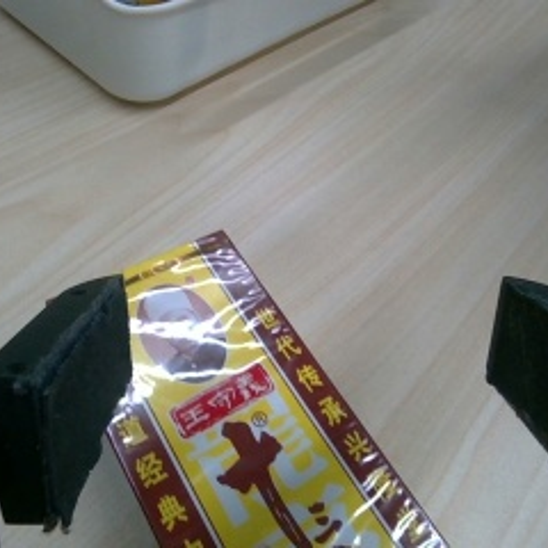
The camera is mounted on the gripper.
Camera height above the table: 6.1 in
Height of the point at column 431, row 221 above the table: 0.0 in
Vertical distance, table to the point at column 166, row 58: 1.1 in
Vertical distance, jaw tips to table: 2.3 in
